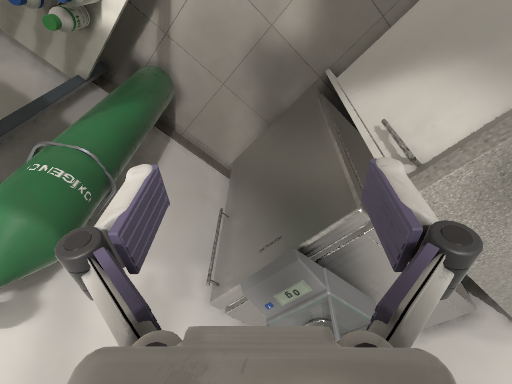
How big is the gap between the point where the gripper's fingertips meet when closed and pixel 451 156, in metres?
0.466

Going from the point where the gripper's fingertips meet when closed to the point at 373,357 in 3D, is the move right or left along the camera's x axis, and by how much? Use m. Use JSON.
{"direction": "right", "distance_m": 0.018}

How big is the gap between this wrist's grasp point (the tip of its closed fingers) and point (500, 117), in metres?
0.558

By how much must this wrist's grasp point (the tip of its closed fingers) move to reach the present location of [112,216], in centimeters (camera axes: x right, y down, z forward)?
(-5.6, 1.4, -3.4)

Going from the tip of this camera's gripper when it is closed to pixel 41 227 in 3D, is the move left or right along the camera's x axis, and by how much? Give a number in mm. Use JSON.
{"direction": "left", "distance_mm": 410}

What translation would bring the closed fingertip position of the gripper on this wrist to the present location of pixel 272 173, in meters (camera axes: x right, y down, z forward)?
(0.056, -0.062, 0.880)

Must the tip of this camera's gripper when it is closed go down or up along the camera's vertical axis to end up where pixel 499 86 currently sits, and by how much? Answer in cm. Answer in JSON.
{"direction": "up", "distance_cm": 19.0}

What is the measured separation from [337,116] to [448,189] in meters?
0.748

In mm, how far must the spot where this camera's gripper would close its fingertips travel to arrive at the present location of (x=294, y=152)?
858

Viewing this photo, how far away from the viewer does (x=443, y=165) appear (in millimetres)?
471

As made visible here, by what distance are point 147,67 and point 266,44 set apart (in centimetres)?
51.1

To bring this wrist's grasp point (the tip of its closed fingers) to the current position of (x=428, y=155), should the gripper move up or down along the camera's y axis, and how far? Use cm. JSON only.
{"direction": "up", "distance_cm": 6.7}

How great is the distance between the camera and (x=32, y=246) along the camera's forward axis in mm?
524

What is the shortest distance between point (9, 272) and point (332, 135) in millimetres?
821

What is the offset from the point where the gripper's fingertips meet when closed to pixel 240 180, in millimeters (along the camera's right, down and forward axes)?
(-71, -45, 1090)

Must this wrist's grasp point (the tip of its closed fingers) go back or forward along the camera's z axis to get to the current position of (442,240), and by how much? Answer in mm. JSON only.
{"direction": "back", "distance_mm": 50}

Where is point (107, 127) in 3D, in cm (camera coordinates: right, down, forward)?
(-41.9, -18.2, 79.2)

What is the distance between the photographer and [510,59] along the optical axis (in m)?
0.533

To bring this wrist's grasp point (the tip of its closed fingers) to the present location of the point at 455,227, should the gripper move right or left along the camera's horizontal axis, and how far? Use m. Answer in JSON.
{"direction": "right", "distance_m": 0.060}

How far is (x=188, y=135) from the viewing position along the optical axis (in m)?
1.434
